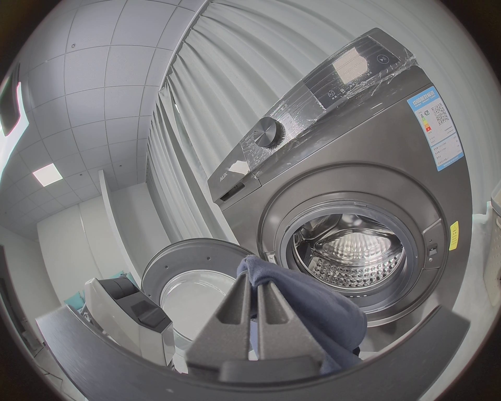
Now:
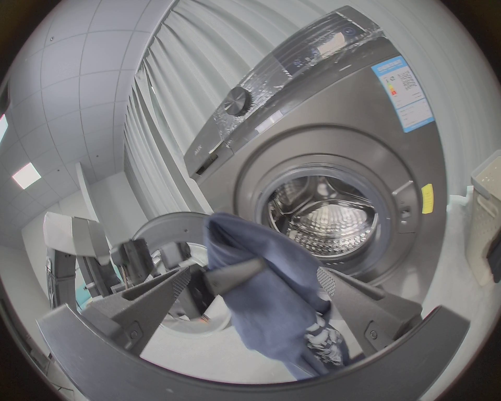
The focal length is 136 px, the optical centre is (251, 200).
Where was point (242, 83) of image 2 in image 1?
[271, 112]
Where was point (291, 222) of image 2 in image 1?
[313, 249]
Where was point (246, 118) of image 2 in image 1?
[276, 151]
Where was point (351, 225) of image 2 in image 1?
[375, 253]
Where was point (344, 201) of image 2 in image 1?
[368, 229]
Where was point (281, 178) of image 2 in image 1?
[310, 214]
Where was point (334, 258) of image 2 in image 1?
[359, 290]
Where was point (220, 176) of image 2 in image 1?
[245, 205]
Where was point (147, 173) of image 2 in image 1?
[168, 188]
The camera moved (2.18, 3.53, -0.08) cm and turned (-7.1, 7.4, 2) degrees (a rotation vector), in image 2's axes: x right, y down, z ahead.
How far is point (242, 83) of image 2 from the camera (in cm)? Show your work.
Match in image 1: (271, 112)
Lens distortion: too large to triangulate
Depth ≈ 21.9 cm
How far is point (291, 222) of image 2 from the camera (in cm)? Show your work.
Match in image 1: (313, 249)
Lens distortion: too large to triangulate
Depth ≈ 67.0 cm
